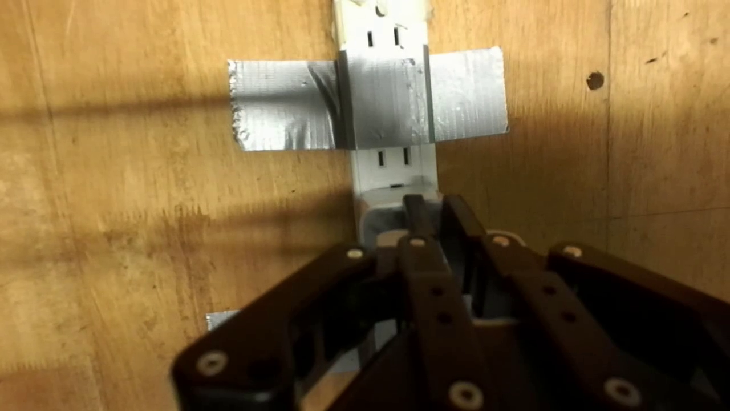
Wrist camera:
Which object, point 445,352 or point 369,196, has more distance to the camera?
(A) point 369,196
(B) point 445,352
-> (A) point 369,196
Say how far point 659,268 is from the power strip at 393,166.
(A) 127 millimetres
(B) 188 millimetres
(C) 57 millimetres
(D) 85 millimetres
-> (B) 188 millimetres
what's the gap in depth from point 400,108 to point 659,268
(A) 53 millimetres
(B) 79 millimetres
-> (A) 53 millimetres
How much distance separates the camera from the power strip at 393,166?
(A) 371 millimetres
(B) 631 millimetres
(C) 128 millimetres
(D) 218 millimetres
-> (D) 218 millimetres
